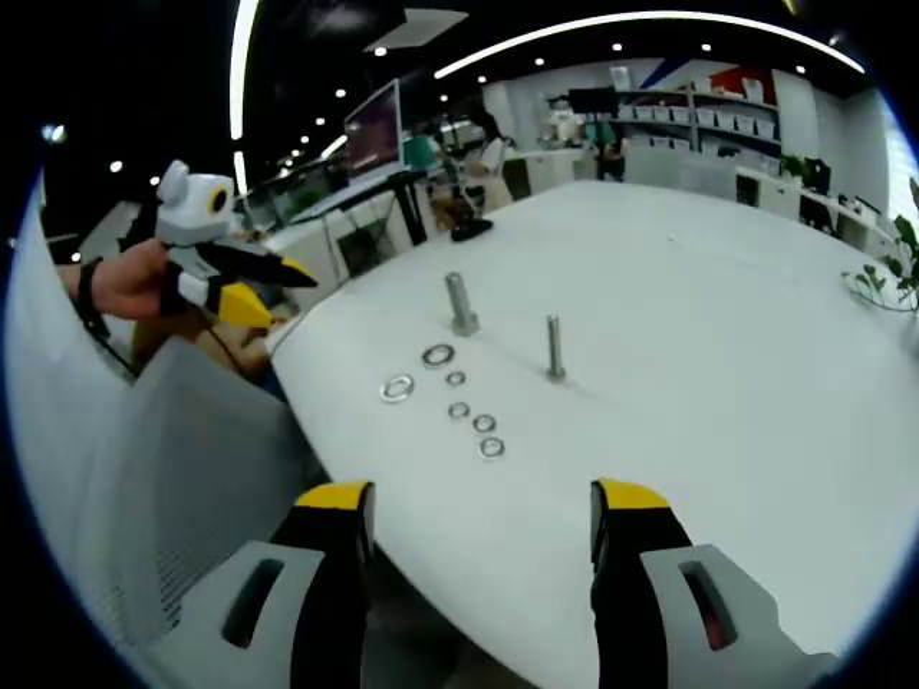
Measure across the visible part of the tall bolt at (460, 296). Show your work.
Actual size ≈ 7.0 cm
Edges: (457, 272), (467, 336)
Size in the image = sqrt((467 - 457)^2 + (336 - 272)^2) = 65 px
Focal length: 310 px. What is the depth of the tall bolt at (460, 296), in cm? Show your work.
Distance from the camera = focal length * actual size / size in the image = 310 * 7.0 / 65 = 33.4 cm
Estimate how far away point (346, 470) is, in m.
0.224
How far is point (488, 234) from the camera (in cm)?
61.0
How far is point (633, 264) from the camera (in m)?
0.381
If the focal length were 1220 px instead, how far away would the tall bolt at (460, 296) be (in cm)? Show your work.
Distance from the camera = focal length * actual size / size in the image = 1220 * 7.0 / 65 = 131.4 cm
